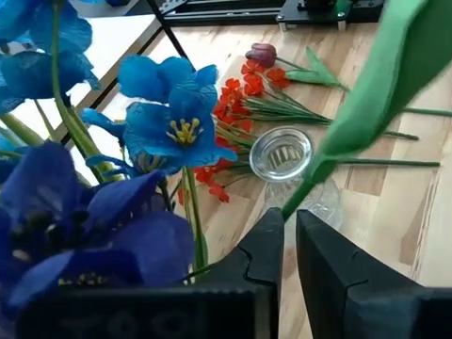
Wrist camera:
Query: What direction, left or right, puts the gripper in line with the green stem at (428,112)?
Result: Right.
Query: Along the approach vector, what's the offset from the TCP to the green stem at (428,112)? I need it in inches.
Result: 10.6 in.
